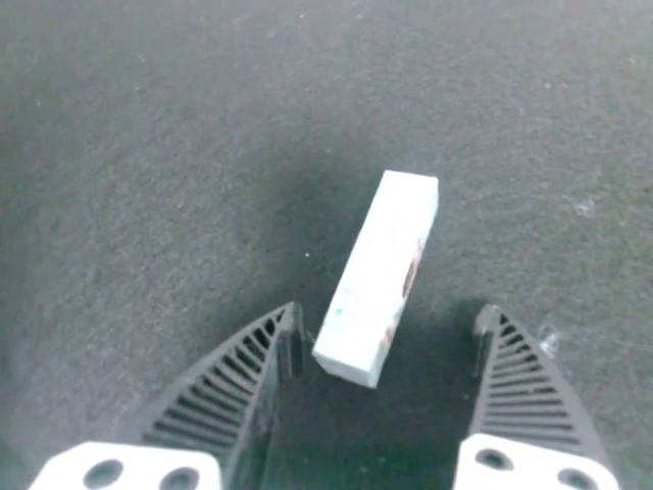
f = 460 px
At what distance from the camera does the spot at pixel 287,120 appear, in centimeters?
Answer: It's roughly 20.8 cm from the lens.
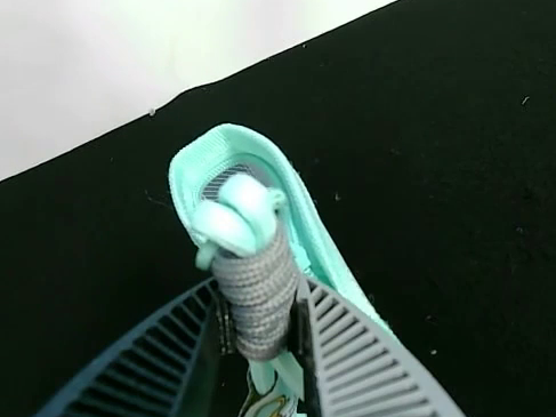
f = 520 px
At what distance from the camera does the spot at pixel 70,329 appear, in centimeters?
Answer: It's roughly 44.8 cm from the lens.
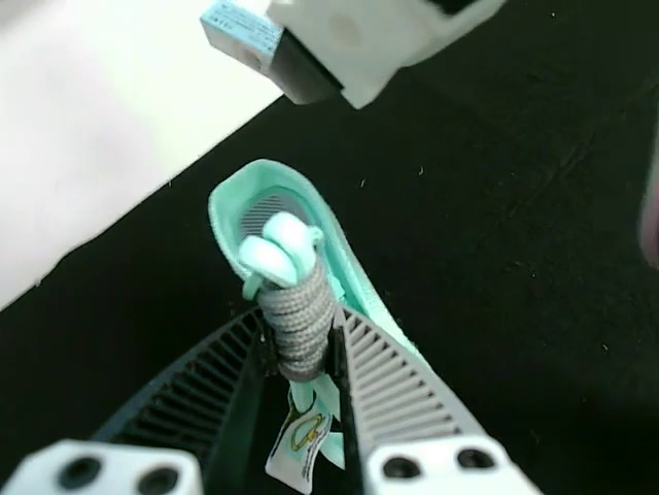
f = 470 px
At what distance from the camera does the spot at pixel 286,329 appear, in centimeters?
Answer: It's roughly 11.7 cm from the lens.
